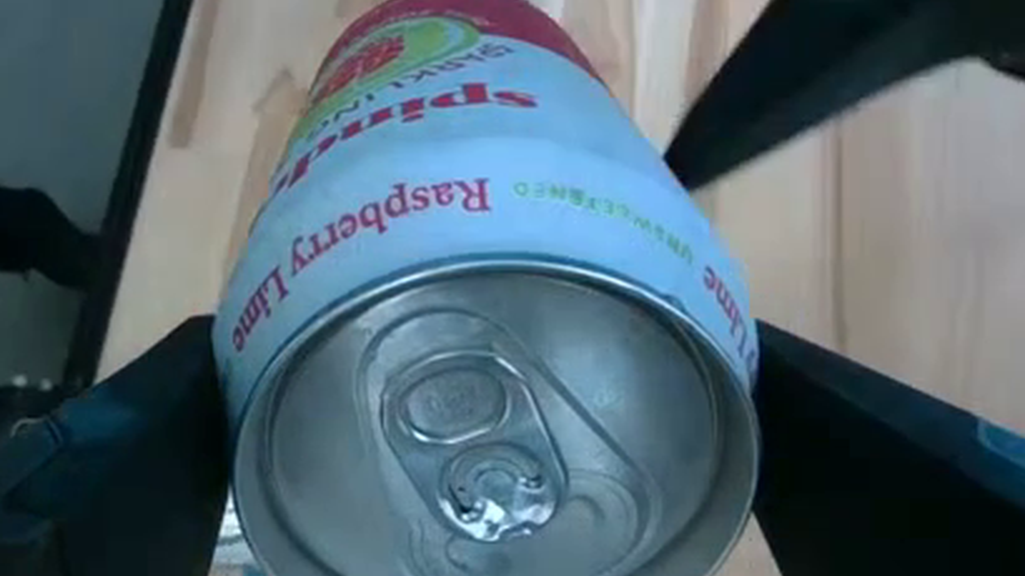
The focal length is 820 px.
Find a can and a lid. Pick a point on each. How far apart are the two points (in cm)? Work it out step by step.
Can: pixel (487, 331), depth ~ 9.0 cm
Lid: pixel (497, 454), depth ~ 9.5 cm
Gap across the image ~ 1.5 cm
Depth gap = 9.5 - 9.0 = 0.5 cm
Distance = sqrt(gap across the image**2 + depth gap**2) = sqrt(1.5**2 + 0.5**2) = 1.6 cm
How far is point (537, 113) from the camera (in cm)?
9.6
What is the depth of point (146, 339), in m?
0.45
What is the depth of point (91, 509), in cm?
6.4
